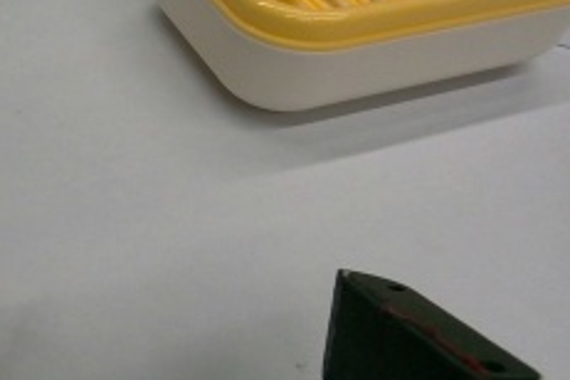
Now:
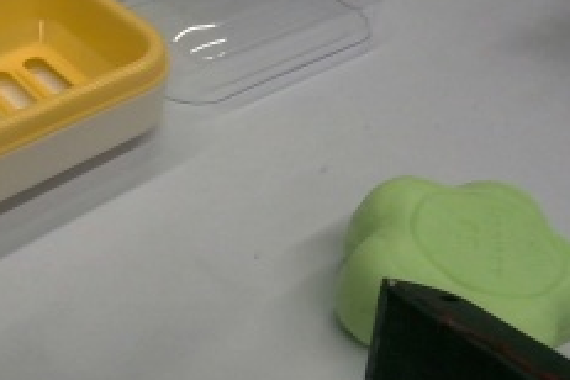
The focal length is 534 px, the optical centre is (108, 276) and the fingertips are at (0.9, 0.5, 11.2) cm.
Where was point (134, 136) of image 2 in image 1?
[516, 63]
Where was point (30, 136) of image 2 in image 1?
[455, 20]
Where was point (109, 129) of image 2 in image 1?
[516, 40]
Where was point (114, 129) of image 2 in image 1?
[515, 43]
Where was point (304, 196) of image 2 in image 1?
out of view
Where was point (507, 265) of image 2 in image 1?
out of view
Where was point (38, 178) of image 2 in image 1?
[427, 76]
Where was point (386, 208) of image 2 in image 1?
out of view
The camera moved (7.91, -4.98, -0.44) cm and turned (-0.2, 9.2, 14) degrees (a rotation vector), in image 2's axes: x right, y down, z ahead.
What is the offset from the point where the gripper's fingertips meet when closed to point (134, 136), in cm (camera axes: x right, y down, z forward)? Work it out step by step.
Same point in image 1: (516, 63)
Lens distortion: small
With the camera's turn undone = (516, 63) rotated by (0.2, -9.2, -14) degrees = (340, 6)
Shift in x = 340 - 134 = 206 px
Pixels from centre = 340 - 108 = 232 px
Depth = (focal length * move right - pixels from centre * move ahead) / shift = (534 * 7.91 - 232 * (-0.44)) / 206 = (4223.94 - (-102.08)) / 206 = 4326.02 / 206 = 21.0 cm
Right of the camera = (x - centre x) * depth / focal length = (134 - 108) * 21.0 / 534 = 1.0 cm
Down from the camera = (y - centre y) * depth / focal length = (136 - 276) * 21.0 / 534 = -5.5 cm
Offset = (right, down, depth) - fingertips = (1.0, -5.5, 21.0) - (0.9, 0.5, 11.2) = (0.1, -6.0, 9.8) cm
Between the fingers? no
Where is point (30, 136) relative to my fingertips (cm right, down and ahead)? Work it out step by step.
Same point in image 1: (455, 20)
Lens distortion: small
With the camera's turn undone = (455, 20) rotated by (0.2, -9.2, -14) degrees = (280, -24)
Shift in x = 280 - 30 = 250 px
Pixels from centre = 280 - 108 = 172 px
Depth = (focal length * move right - pixels from centre * move ahead) / shift = (534 * 7.91 - 172 * (-0.44)) / 250 = (4223.94 - (-75.68)) / 250 = 4299.62 / 250 = 17.2 cm
Right of the camera = (x - centre x) * depth / focal length = (30 - 108) * 17.2 / 534 = -2.5 cm
Down from the camera = (y - centre y) * depth / focal length = (136 - 276) * 17.2 / 534 = -4.5 cm
Offset = (right, down, depth) - fingertips = (-2.5, -4.5, 17.2) - (0.9, 0.5, 11.2) = (-3.4, -5.0, 6.0) cm
Between the fingers? no
